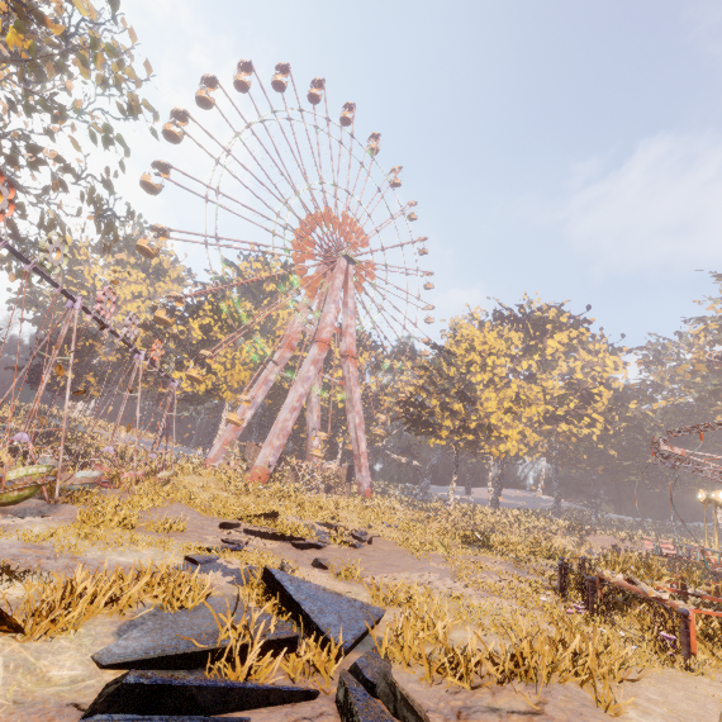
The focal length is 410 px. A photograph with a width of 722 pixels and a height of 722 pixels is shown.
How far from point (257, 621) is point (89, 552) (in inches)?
177

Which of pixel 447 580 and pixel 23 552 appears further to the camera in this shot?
pixel 447 580

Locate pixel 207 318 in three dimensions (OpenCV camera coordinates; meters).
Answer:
(-17.35, -4.75, 45.07)

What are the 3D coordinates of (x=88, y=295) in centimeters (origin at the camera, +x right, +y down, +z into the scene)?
(-4996, -1190, 7277)

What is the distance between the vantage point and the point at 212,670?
385cm

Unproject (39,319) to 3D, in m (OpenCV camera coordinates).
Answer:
(-55.67, -7.12, 68.63)

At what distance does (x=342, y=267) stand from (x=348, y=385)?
13.6 m

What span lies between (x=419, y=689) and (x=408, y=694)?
485 millimetres

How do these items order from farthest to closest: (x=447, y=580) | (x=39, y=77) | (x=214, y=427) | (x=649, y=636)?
(x=214, y=427)
(x=39, y=77)
(x=447, y=580)
(x=649, y=636)

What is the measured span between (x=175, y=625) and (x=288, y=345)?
4211cm

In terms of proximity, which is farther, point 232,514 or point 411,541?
point 411,541

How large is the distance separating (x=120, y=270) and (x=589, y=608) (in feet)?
276

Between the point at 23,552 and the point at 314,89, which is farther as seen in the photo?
the point at 314,89

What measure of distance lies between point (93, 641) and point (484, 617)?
555cm

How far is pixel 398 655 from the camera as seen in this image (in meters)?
4.79

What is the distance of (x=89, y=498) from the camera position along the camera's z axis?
14.0 meters

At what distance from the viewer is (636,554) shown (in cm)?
2574

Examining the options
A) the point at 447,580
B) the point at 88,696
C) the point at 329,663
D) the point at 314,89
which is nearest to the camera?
the point at 88,696

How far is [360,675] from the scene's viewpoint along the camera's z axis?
4.04 metres

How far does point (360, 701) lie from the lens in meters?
3.43

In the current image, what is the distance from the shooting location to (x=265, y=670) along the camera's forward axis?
12.8ft

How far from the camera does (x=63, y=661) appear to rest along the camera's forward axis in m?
3.52

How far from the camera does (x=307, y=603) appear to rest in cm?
522
